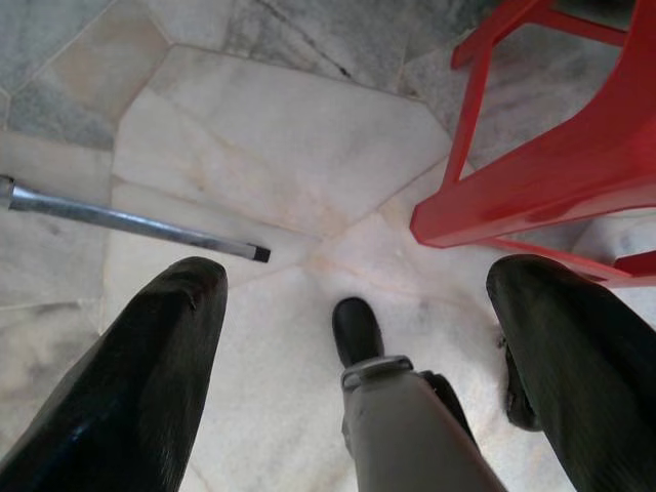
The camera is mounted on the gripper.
camera proximity the metal rod at (123, 221) vs the marble floor at (276, 165): The metal rod.
the spot at (218, 438) z distance from camera: 634 mm.
viewer distance to the spot at (565, 441): 76 mm.
depth to the spot at (459, 265): 655 mm.
the spot at (11, 65) depth from viewpoint: 643 mm.
the spot at (197, 139) depth from viewpoint: 648 mm.
